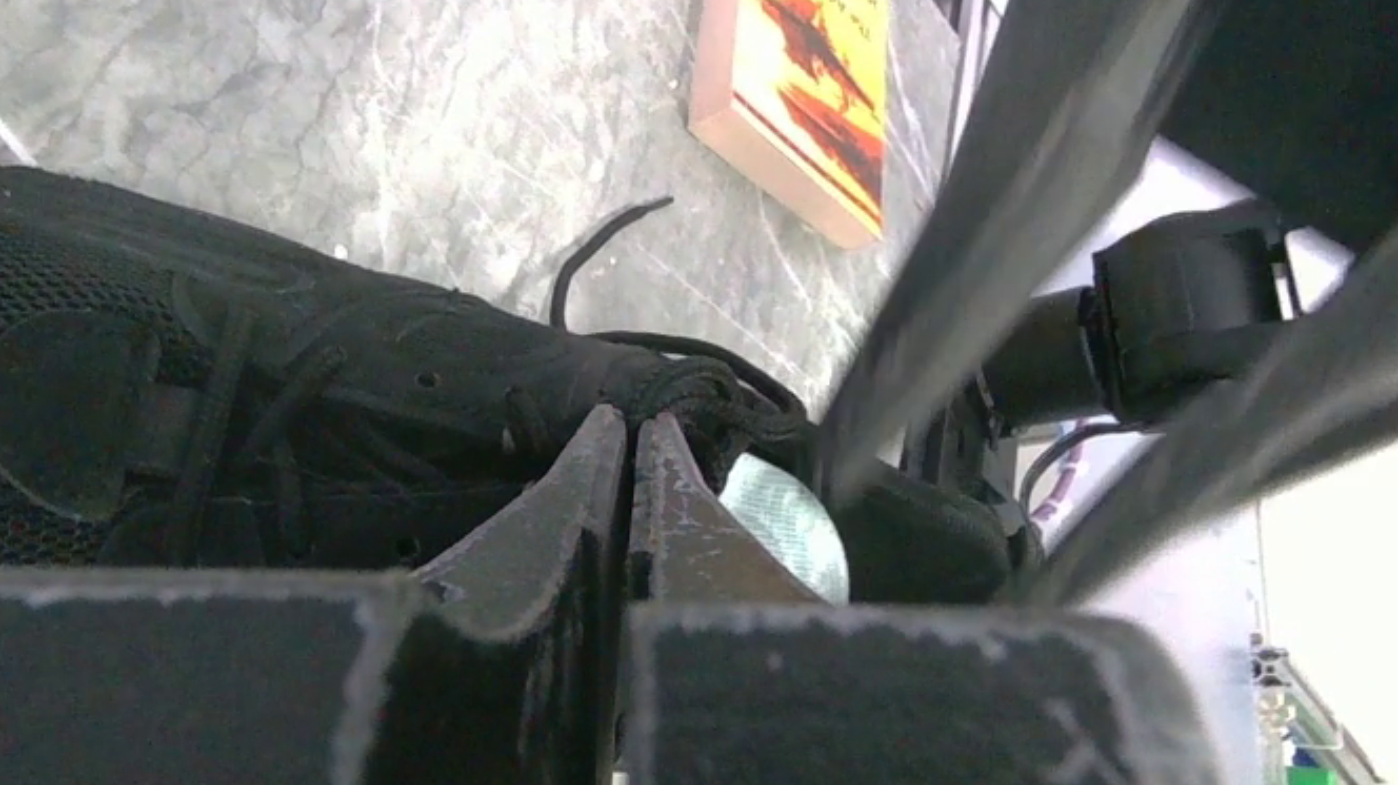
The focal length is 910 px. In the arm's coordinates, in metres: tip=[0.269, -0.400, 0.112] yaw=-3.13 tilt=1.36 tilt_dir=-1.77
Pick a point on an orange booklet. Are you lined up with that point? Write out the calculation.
Orange booklet: pixel (792, 38)
Where the gripper would land if lowered vertically: (638, 430)
Gap right in the picture ≈ 0.152 m
Gap up in the picture ≈ 0.216 m
Picture right, in the arm's axes = (cos(yaw), sin(yaw)) = (cos(-3.13), sin(-3.13)) = (-1.000, -0.012)
Picture up, in the arm's axes = (-sin(yaw), cos(yaw)) = (0.012, -1.000)
Move = gap right · picture right + gap up · picture up = 0.152 · (-1.000, -0.012) + 0.216 · (0.012, -1.000) = (-0.149, -0.218) m
New position = tip + move = (0.269, -0.400) + (-0.149, -0.218) = (0.120, -0.618) m
Length of the move = √((-0.149)² + (-0.218)²) = 0.264 m
Lined up (within 0.02 m)? 0.264 ≥ 0.02, so no
